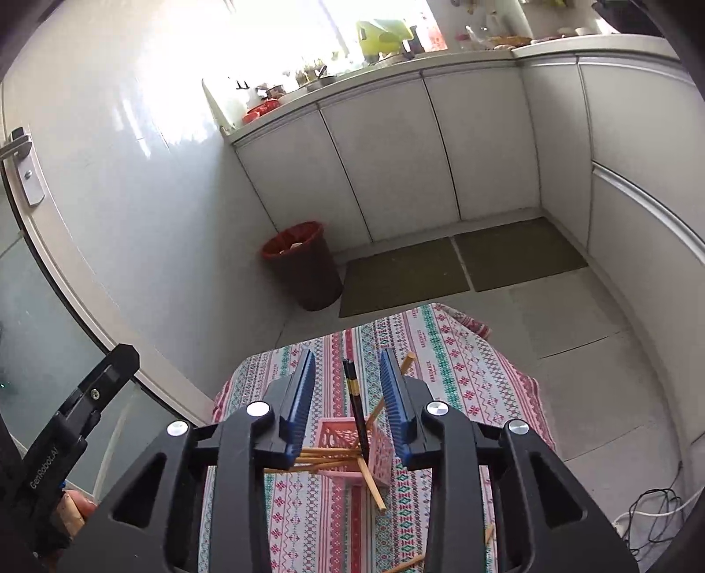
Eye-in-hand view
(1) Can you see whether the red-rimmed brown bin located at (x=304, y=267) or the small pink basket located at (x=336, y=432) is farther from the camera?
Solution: I think the red-rimmed brown bin.
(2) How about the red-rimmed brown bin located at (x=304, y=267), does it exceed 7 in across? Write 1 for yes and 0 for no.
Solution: 1
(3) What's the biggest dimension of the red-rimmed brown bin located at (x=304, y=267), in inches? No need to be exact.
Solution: It measures roughly 14 in.
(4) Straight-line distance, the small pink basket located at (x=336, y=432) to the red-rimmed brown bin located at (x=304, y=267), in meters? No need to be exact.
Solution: Approximately 0.72 m.
